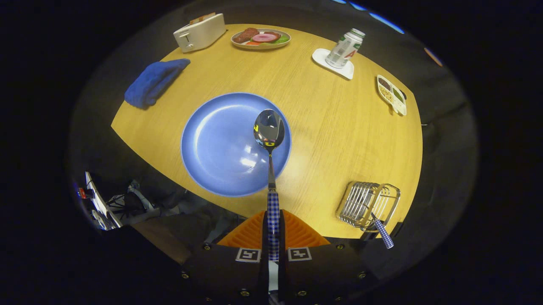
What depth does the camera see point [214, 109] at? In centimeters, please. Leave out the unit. 23.4
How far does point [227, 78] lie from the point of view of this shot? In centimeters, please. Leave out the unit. 27.1
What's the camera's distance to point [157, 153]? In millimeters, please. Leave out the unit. 235
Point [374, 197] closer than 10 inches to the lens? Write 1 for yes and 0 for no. 1
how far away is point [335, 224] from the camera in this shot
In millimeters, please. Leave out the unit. 268
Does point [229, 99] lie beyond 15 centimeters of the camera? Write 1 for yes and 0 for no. 1
